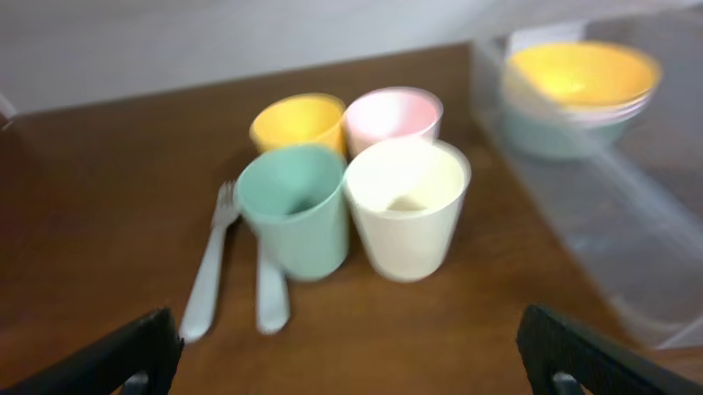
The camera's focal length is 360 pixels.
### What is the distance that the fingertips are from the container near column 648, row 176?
Approximately 34.5 cm.

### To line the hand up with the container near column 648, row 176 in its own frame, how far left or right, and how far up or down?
To line the gripper up with the container near column 648, row 176 in its own frame, it should move 26.2 cm right and 4.7 cm down.

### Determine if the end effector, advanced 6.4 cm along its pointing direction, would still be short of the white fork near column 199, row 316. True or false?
true

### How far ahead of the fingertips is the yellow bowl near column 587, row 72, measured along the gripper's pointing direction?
The yellow bowl near column 587, row 72: 31.2 cm.

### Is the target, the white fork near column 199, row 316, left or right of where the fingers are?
Left, I think.

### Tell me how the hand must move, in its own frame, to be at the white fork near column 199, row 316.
Move the gripper 11.3 cm left, 12.1 cm down and 12.5 cm forward.

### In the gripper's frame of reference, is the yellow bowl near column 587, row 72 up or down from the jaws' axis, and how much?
Go 2.9 cm up.

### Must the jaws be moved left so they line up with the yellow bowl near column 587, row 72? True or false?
false

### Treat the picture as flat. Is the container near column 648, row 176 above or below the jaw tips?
The container near column 648, row 176 appears above the jaw tips in the picture.

